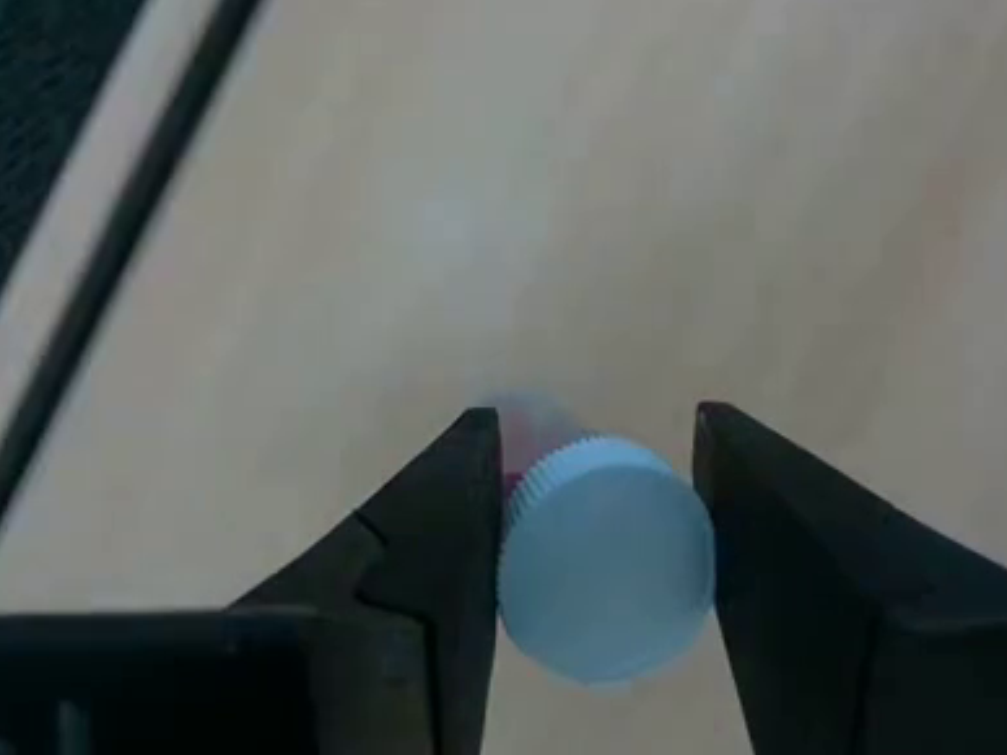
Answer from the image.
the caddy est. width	no caddy in this image
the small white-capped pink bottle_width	0.9 in
